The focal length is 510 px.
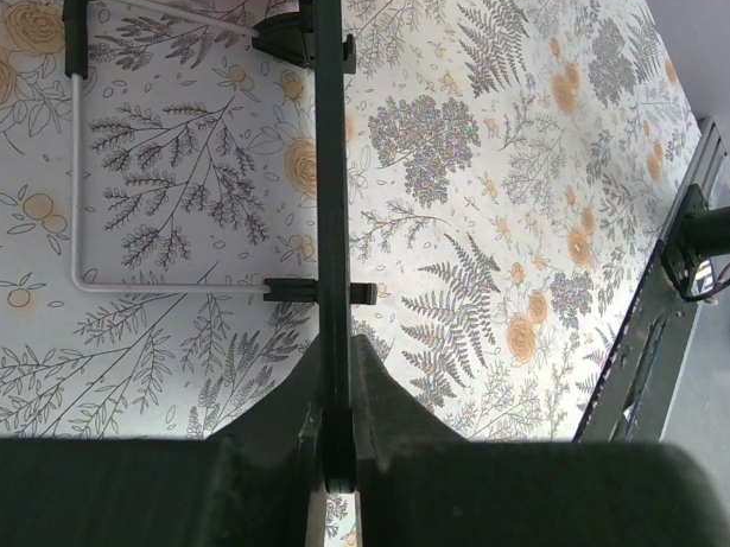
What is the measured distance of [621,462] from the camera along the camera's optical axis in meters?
0.034

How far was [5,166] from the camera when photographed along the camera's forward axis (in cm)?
21.9

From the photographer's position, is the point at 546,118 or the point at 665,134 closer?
the point at 546,118

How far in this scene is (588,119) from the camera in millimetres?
590

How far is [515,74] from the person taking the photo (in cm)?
50.5

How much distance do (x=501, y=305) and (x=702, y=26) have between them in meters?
0.694

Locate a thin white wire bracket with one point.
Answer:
[76,190]

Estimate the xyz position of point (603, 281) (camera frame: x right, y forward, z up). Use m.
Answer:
(0.254, 0.549, -0.009)

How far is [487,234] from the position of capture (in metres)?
0.433

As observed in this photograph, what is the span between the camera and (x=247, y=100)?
0.304 m

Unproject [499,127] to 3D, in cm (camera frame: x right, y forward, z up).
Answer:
(12.2, 47.0, 13.3)

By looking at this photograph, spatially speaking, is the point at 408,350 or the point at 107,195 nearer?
the point at 107,195

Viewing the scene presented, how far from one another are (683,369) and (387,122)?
510 millimetres

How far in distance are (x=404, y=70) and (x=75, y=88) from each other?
0.242m

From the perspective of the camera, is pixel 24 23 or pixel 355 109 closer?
pixel 24 23

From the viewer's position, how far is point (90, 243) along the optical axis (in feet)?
0.776

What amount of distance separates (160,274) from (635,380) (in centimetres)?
50.9

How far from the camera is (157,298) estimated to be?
25.2cm
